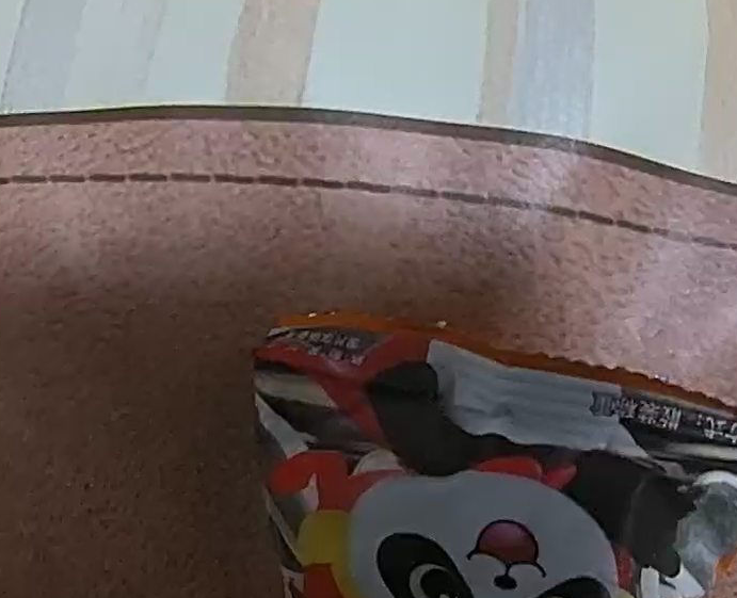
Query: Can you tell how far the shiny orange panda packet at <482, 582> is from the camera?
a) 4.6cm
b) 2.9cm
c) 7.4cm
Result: c
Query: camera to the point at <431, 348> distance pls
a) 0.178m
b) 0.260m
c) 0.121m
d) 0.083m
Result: d
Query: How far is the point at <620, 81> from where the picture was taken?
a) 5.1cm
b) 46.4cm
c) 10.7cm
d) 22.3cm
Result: c
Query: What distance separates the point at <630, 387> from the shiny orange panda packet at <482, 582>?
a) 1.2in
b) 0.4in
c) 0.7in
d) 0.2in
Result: a
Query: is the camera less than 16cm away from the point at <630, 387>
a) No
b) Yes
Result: b
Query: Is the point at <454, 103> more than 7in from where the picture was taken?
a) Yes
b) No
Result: b
